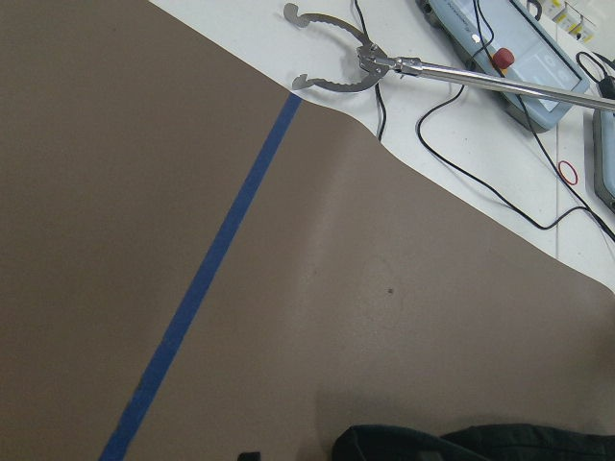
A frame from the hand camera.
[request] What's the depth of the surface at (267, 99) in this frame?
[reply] around 0.338m
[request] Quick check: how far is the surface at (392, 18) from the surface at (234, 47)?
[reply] around 0.273m
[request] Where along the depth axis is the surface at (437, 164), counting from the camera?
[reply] around 0.560m
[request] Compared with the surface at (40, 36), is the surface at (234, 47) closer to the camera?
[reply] no
